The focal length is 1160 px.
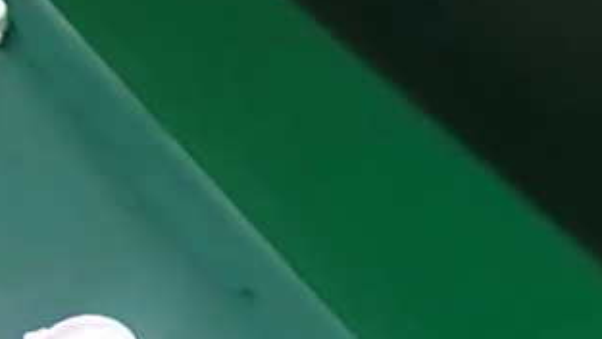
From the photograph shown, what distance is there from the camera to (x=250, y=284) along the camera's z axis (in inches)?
22.92

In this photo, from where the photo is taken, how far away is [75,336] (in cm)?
53.3

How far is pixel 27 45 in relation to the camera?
2.455 feet

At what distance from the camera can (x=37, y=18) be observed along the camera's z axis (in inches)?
29.78

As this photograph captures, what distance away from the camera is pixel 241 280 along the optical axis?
583 millimetres

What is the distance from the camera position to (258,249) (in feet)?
1.964

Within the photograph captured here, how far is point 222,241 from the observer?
0.611 m
